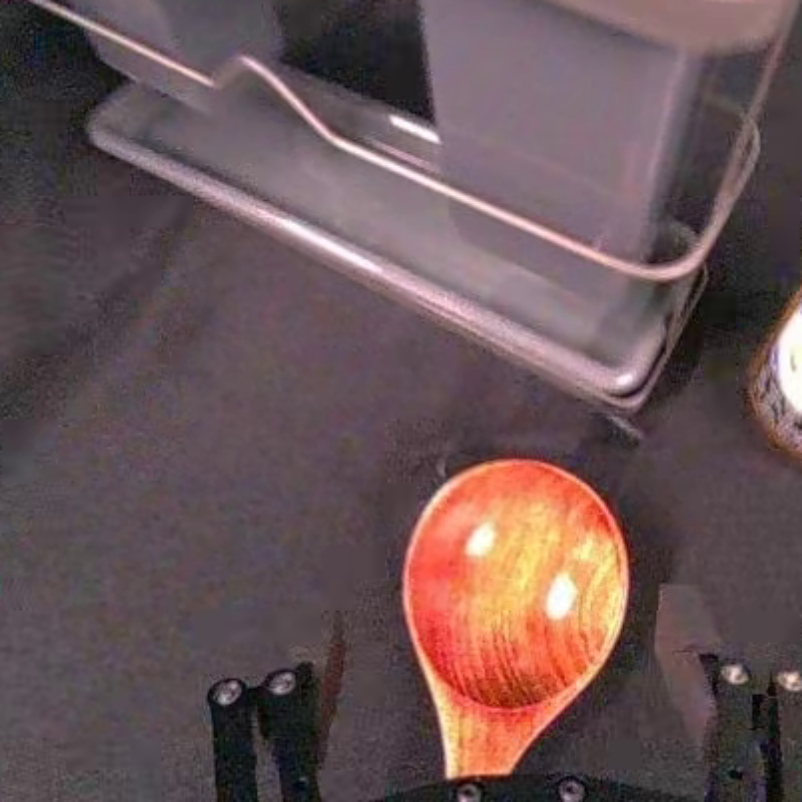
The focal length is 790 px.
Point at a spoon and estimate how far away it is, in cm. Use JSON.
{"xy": [517, 581], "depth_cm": 21.4}
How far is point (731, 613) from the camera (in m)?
0.224
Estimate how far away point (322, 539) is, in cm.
24.3
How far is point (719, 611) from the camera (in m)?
0.224
